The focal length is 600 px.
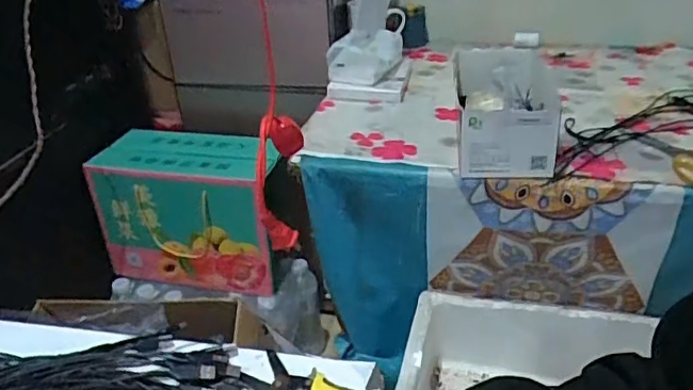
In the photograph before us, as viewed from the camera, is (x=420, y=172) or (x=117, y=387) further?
(x=420, y=172)

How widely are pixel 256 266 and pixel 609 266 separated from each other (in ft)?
1.836

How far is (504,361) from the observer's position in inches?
36.24

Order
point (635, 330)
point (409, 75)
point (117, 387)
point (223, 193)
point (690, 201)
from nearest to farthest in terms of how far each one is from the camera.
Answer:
point (117, 387)
point (690, 201)
point (635, 330)
point (223, 193)
point (409, 75)

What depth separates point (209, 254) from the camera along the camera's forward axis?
1042 mm

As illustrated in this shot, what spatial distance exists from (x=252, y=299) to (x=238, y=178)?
0.227 metres

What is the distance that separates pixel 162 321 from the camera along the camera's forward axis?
2.201 feet

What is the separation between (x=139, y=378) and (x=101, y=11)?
29.36 inches

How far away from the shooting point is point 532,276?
88.1 centimetres

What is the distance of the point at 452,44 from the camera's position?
4.193 ft

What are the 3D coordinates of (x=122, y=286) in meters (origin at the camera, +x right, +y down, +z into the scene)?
(-0.419, 0.170, 1.122)

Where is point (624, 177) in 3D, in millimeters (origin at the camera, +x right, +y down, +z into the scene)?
(363, -23, 785)

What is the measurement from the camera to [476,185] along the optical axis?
0.797 meters

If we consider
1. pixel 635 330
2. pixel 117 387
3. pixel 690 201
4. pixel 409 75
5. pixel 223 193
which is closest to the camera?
pixel 117 387

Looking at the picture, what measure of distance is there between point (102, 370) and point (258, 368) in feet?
0.438

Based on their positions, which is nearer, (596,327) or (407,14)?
(596,327)

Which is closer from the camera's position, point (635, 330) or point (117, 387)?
point (117, 387)

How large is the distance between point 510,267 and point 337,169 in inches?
11.49

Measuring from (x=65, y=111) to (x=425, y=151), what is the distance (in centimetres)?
66.9

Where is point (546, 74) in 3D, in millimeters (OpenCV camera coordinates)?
(360, -218, 1084)

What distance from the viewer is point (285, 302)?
1068 mm

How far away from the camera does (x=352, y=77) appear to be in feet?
3.358

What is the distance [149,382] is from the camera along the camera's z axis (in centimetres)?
50.8
